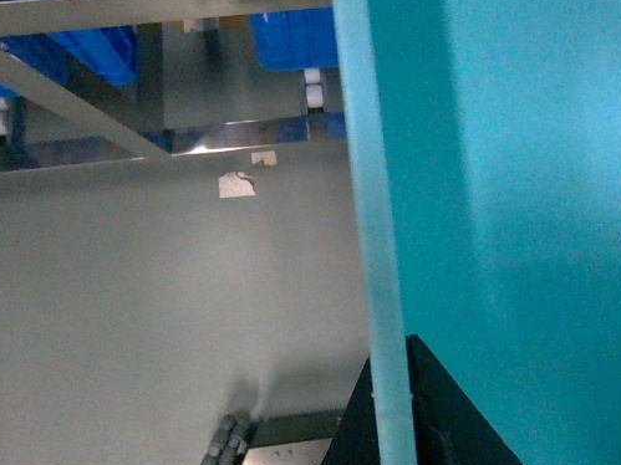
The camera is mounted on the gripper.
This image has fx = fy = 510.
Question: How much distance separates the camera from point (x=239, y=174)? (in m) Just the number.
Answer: 0.887

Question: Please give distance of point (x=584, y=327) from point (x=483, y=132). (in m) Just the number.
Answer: 0.072

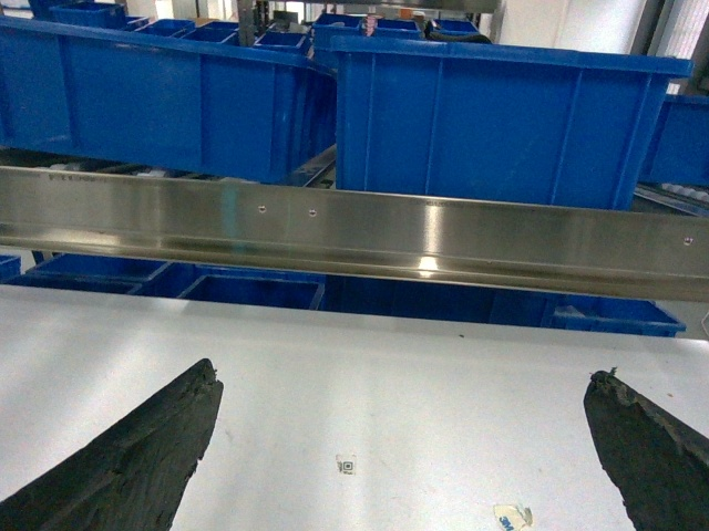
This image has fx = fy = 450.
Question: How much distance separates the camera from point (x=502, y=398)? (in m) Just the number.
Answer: 0.484

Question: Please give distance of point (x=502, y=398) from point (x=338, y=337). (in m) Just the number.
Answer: 0.203

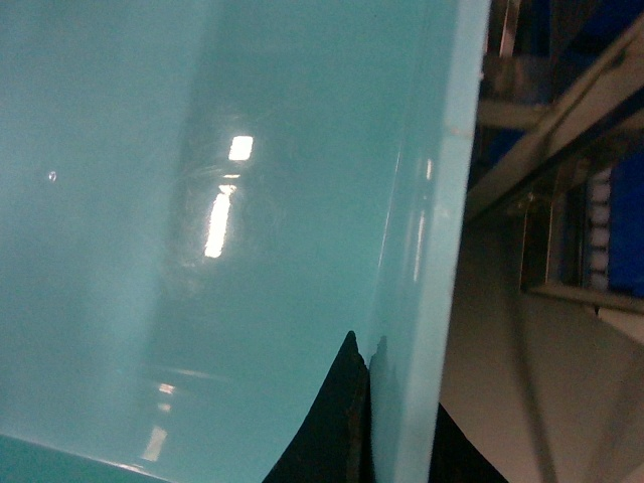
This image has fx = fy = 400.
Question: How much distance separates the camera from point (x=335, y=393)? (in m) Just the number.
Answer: 0.076

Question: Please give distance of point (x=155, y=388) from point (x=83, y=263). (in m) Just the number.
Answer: 0.060

